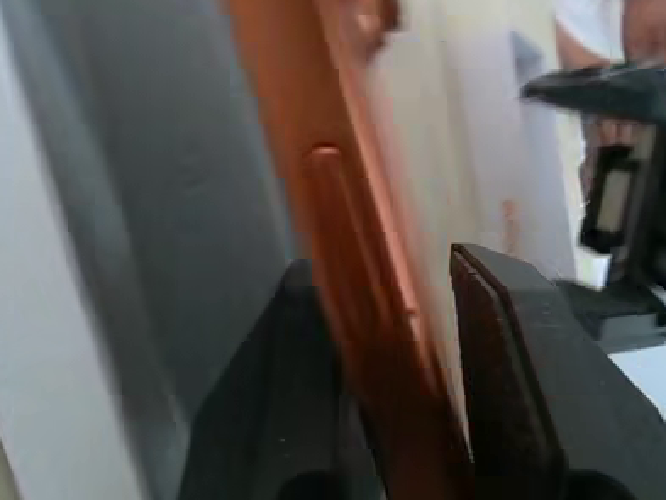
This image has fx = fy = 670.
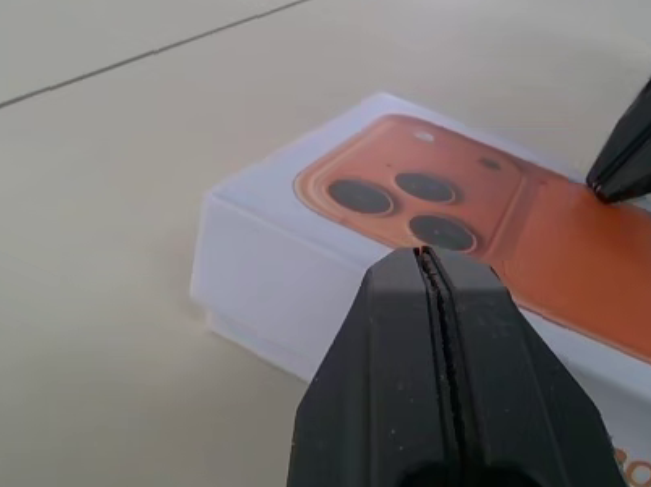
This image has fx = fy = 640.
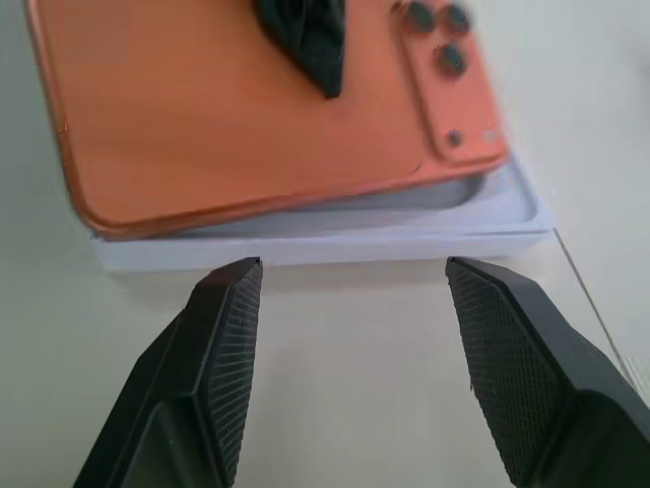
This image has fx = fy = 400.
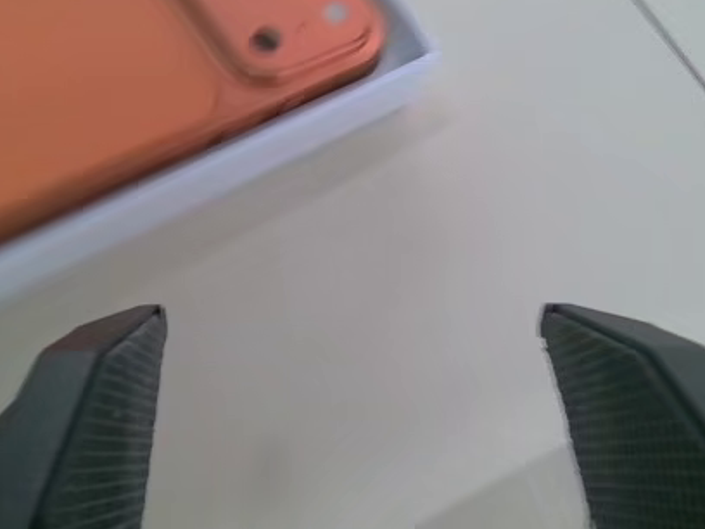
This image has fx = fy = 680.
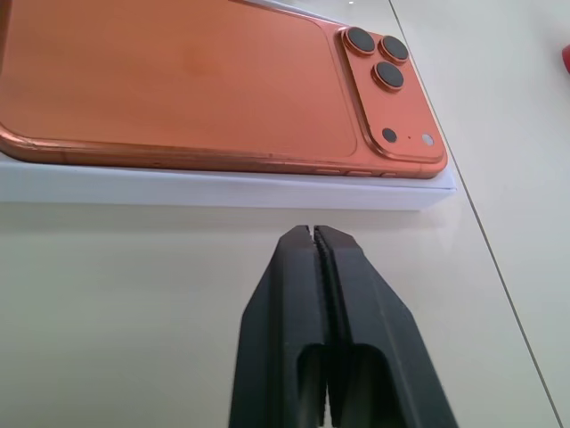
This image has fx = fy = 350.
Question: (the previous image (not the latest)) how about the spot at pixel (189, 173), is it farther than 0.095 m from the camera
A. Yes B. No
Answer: A

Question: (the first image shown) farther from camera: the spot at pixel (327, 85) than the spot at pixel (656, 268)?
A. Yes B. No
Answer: B

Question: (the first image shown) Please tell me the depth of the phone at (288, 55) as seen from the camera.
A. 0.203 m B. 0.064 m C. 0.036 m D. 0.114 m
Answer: B

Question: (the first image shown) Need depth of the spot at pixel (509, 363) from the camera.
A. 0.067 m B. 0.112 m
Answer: A

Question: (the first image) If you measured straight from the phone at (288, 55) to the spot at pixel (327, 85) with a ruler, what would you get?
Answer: 0.005 m

